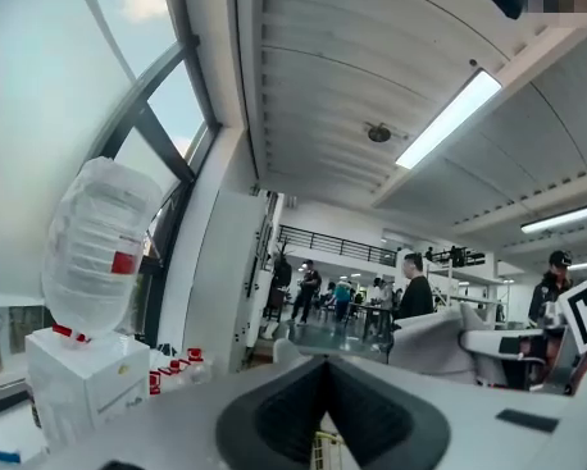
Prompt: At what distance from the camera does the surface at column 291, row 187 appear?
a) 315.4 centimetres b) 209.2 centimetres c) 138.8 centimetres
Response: a

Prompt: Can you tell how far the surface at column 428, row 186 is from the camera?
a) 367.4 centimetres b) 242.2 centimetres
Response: b

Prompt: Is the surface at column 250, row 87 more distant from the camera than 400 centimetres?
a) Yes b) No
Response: b

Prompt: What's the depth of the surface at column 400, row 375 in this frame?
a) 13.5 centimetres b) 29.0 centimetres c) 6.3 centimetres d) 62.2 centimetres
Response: c

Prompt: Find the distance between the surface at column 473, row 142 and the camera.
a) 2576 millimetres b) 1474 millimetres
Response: b

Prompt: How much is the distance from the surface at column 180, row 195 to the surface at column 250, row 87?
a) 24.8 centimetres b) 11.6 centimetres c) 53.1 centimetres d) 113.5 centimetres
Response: d

